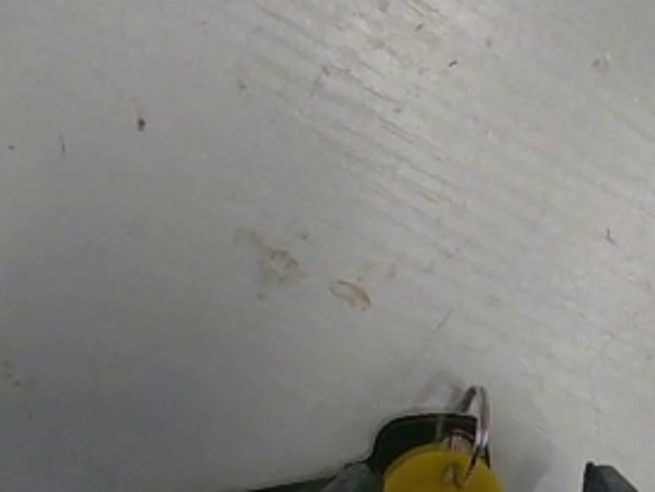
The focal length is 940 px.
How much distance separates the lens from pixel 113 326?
0.151 meters

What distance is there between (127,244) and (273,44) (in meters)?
0.037

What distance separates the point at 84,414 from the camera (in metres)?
0.152

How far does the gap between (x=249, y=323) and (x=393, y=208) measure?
2.9 cm

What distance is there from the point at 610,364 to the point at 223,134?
7.4cm

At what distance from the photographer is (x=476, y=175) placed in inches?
6.00

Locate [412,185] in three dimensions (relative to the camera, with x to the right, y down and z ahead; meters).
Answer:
(0.014, -0.010, 0.152)

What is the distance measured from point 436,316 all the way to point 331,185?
0.089 feet

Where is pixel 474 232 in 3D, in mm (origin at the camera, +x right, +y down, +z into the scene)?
(24, -2, 153)

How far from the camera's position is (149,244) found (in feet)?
0.493

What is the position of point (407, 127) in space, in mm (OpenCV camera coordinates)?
(13, -18, 151)

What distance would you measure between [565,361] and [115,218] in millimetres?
76

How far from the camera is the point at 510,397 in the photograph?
0.511 ft

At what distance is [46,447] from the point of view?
15.2 cm

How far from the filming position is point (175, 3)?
148 mm

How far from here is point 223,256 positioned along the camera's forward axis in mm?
151

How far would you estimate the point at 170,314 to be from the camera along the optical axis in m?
0.151

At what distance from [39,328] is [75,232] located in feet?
0.051
